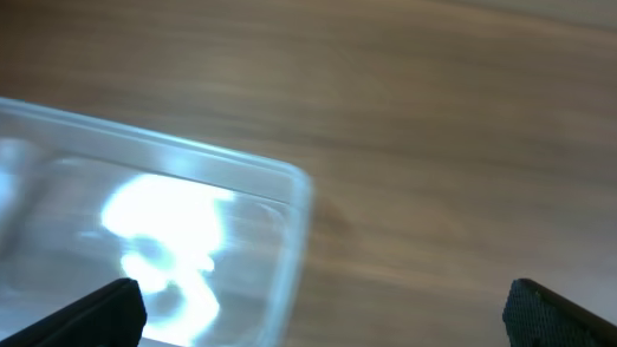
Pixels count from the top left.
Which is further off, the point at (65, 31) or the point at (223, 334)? point at (65, 31)
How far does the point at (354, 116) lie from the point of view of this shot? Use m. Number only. 0.452
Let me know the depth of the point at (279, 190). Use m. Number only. 0.424
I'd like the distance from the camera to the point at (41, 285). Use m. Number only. 0.393
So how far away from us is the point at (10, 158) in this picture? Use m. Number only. 0.435
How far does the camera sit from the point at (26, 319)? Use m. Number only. 0.384
